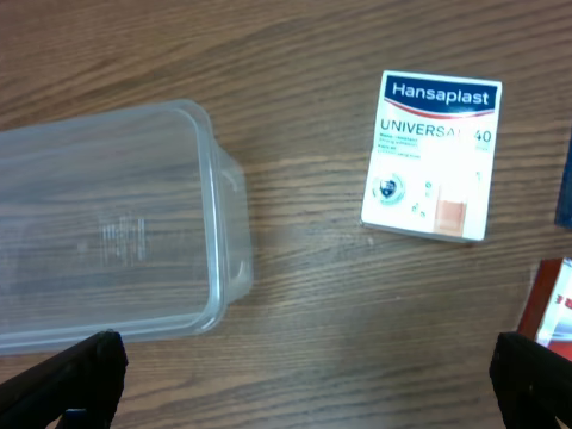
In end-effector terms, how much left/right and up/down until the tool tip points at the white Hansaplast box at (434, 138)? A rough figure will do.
9 centimeters right, then 1 centimeter up
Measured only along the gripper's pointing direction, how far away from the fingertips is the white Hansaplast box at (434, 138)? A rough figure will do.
18 centimeters
